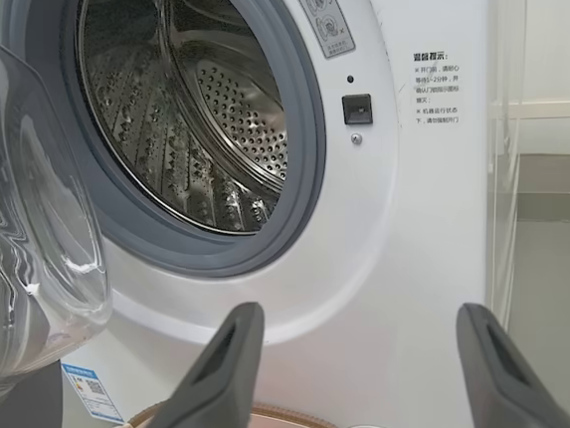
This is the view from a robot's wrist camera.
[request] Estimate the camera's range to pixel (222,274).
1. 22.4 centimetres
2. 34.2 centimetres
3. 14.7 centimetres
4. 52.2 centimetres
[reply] 4.
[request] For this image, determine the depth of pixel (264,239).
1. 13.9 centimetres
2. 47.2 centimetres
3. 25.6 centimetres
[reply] 2.
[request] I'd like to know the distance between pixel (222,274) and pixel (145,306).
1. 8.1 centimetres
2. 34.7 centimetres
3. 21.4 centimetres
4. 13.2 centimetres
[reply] 4.
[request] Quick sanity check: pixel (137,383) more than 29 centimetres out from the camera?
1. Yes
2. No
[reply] 1.
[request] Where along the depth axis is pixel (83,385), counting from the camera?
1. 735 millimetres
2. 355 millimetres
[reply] 1.
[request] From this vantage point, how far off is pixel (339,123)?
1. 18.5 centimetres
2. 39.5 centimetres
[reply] 2.
